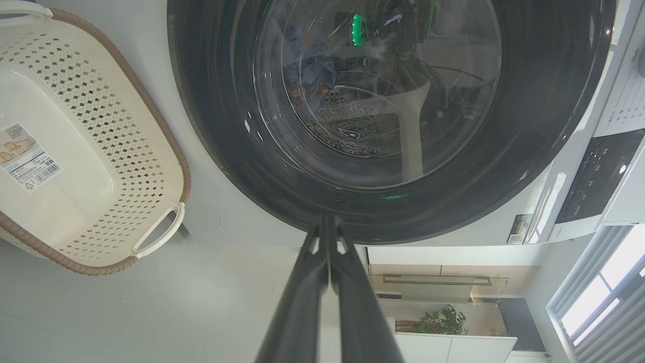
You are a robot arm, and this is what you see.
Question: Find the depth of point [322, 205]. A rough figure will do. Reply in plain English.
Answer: Point [322, 205] sits about 16 inches away.

